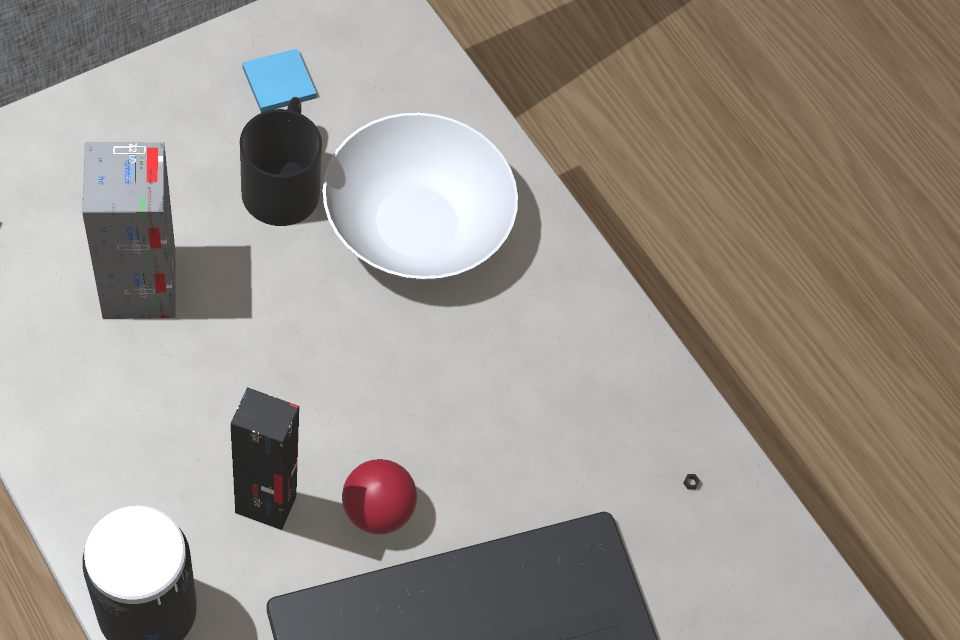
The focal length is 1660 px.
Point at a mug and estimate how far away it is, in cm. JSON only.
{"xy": [281, 154], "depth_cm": 165.1}
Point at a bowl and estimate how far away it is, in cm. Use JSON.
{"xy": [420, 196], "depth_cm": 165.8}
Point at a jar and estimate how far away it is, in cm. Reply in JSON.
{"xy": [140, 576], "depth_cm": 129.4}
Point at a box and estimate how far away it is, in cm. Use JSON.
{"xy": [265, 457], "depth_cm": 134.9}
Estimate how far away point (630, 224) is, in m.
2.598
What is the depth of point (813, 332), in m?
2.543
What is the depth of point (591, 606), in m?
1.468
